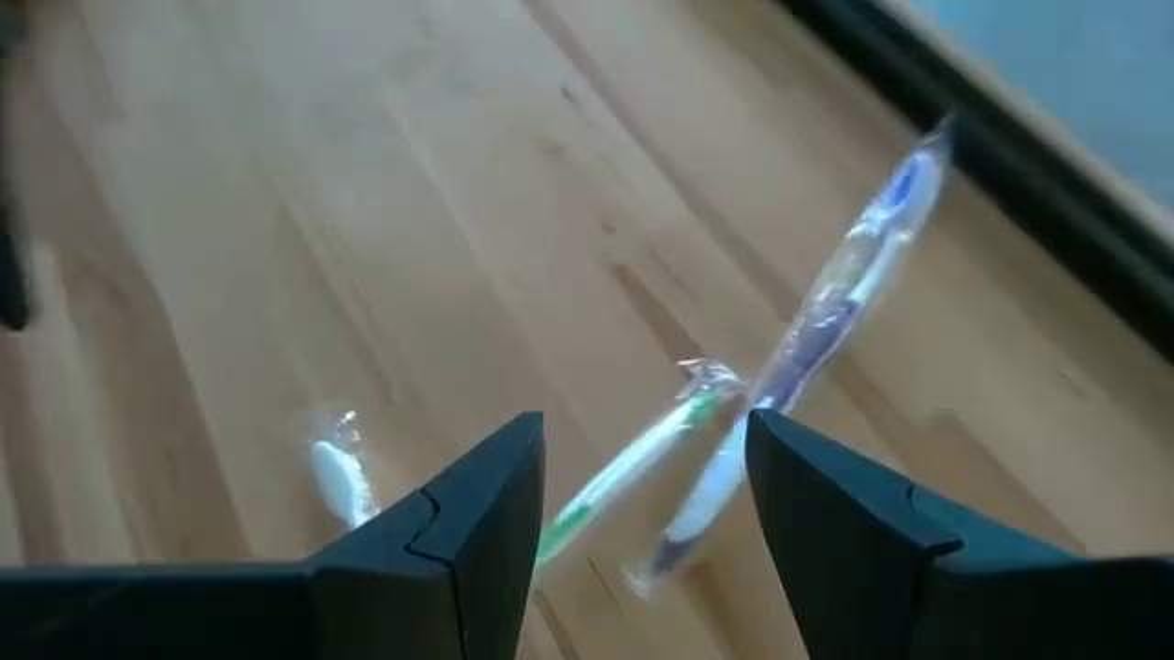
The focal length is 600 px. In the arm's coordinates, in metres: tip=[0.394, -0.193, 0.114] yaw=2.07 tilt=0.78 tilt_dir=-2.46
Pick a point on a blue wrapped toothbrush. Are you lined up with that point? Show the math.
Blue wrapped toothbrush: pixel (835, 301)
Spot straight below the gripper: (683, 505)
Gap right in the image ≈ 0.062 m
Gap up in the image ≈ 0.073 m
Image right, in the arm's axes = (cos(yaw), sin(yaw)) = (cos(2.07), sin(2.07)) = (-0.479, 0.878)
Image up, in the arm's axes = (-sin(yaw), cos(yaw)) = (-0.878, -0.479)
Move = gap right · image right + gap up · image up = 0.062 · (-0.479, 0.878) + 0.073 · (-0.878, -0.479) = (-0.094, 0.019) m
New position = tip + move = (0.394, -0.193) + (-0.094, 0.019) = (0.300, -0.174) m
Length of the move = √((-0.094)² + 0.019²) = 0.096 m
Lined up (within 0.02 m)? 0.096 ≥ 0.02, so no
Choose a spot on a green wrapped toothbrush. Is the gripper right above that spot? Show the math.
Green wrapped toothbrush: pixel (631, 457)
Spot straight below the gripper: (683, 505)
Gap right in the image ≈ -0.017 m
Gap up in the image ≈ 0.017 m
Image right, in the arm's axes = (cos(yaw), sin(yaw)) = (cos(2.07), sin(2.07)) = (-0.479, 0.878)
Image up, in the arm's axes = (-sin(yaw), cos(yaw)) = (-0.878, -0.479)
Move = gap right · image right + gap up · image up = -0.017 · (-0.479, 0.878) + 0.017 · (-0.878, -0.479) = (-0.007, -0.023) m
New position = tip + move = (0.394, -0.193) + (-0.007, -0.023) = (0.387, -0.216) m
Length of the move = √((-0.007)² + (-0.023)²) = 0.024 m
Lined up (within 0.02 m)? 0.024 ≥ 0.02, so no
